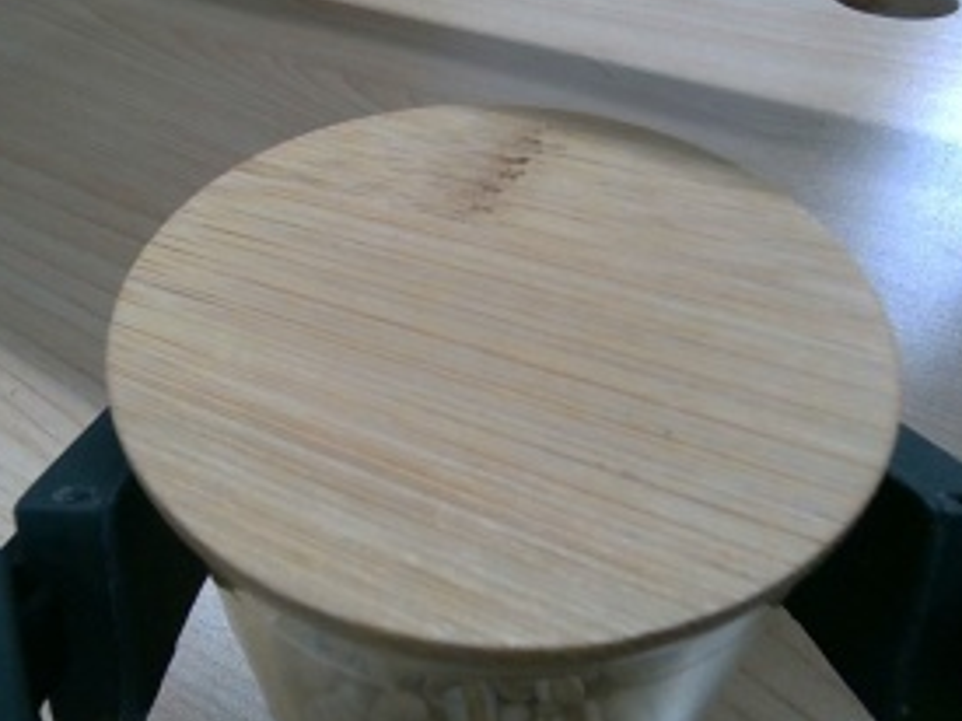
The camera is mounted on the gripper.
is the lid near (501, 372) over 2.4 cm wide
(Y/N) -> Y
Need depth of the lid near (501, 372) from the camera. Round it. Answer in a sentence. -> The lid near (501, 372) sits about 5 cm away.
